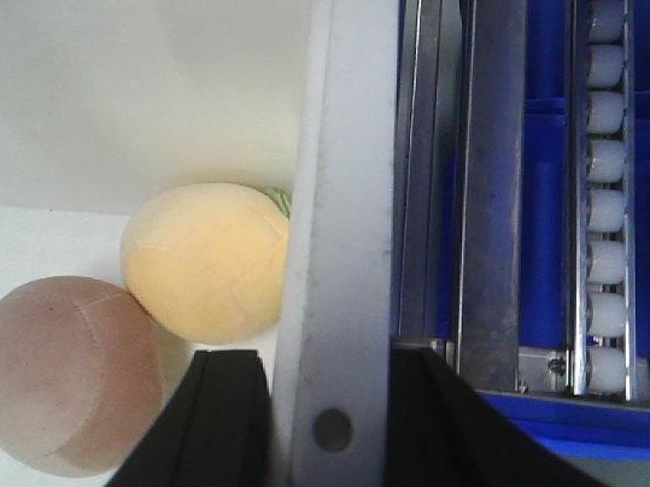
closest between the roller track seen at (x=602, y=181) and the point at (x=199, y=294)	The point at (x=199, y=294)
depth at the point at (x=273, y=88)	0.226m
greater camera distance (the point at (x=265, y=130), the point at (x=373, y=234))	The point at (x=265, y=130)
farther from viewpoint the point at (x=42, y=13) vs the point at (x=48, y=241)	The point at (x=48, y=241)
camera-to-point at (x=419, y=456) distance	0.083m
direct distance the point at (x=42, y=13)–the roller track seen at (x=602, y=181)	0.354m
